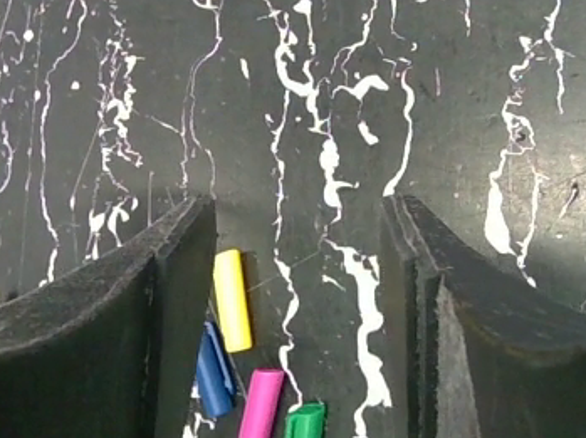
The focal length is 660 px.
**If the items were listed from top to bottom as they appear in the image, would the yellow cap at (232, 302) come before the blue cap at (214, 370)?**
Yes.

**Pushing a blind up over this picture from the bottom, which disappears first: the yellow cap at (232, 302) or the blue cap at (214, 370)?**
The blue cap.

